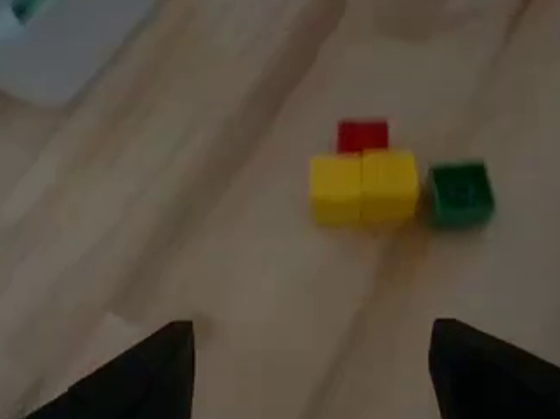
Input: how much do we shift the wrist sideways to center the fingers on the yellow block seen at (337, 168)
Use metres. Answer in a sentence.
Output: The lateral offset of the yellow block seen at (337, 168) from the gripper fingertips is 0.031 metres right.
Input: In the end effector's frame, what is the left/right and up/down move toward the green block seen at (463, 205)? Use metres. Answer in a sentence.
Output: Aligning the claw with the green block seen at (463, 205) in the end effector's frame takes 0.103 metres right and 0.030 metres down.
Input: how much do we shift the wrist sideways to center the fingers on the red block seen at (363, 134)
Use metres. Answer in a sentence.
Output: The lateral offset of the red block seen at (363, 134) from the gripper fingertips is 0.050 metres right.
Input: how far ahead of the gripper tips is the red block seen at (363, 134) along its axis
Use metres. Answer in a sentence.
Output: Only counting the approach direction, the red block seen at (363, 134) is forward of the fingertip plane by 0.258 metres.
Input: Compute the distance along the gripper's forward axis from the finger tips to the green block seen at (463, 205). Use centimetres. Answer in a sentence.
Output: The forward offset of the green block seen at (463, 205) from the gripper's fingertips along the gripper's axis is 21.5 centimetres.
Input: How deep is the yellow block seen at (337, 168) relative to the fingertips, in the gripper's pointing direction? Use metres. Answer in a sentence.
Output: To be level with the yellow block seen at (337, 168), the gripper must still advance 0.230 metres.
